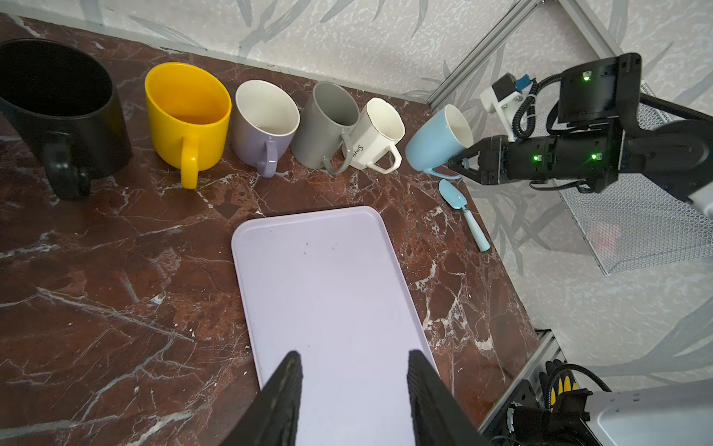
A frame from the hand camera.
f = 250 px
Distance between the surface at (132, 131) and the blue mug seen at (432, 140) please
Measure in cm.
about 44.1 cm
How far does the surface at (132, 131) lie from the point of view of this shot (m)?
about 0.323 m
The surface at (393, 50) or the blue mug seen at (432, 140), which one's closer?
the blue mug seen at (432, 140)
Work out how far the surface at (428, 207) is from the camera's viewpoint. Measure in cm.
about 60.2 cm
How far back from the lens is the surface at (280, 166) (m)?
about 0.423 m
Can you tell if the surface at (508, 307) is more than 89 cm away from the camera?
no
